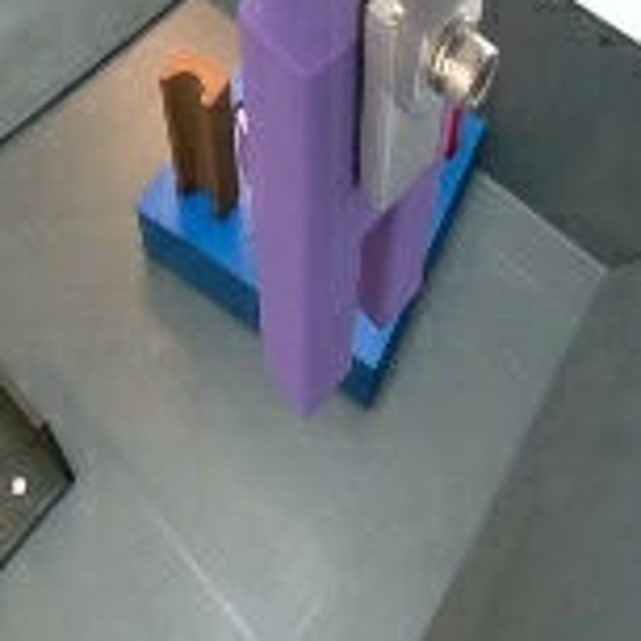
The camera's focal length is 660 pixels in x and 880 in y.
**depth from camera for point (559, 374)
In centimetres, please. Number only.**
55

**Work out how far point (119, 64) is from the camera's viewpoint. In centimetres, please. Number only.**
69

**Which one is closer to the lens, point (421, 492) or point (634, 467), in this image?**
point (634, 467)

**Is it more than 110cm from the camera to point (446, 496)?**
Nope

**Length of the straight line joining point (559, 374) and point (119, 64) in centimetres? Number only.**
50

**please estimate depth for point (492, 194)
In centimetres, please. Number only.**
63

